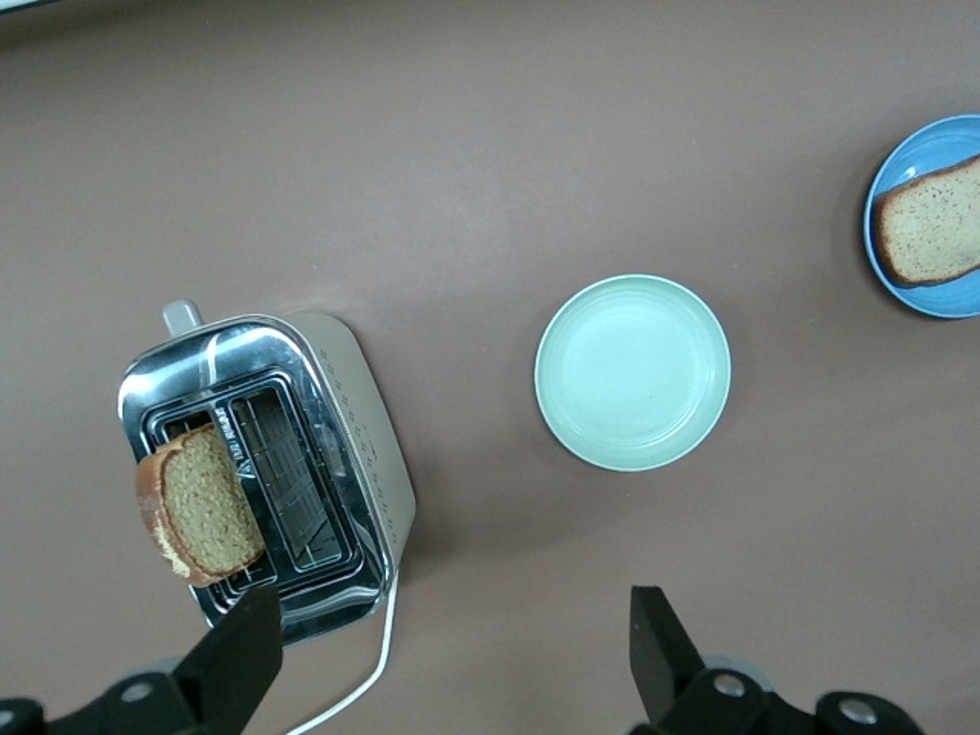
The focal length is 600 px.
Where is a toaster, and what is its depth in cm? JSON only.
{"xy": [284, 383], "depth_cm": 42.8}
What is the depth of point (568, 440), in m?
0.606
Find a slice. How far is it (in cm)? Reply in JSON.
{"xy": [195, 512], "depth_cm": 40.8}
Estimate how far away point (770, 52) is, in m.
0.583
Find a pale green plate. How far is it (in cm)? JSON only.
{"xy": [634, 360], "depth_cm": 61.0}
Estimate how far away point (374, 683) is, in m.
0.648
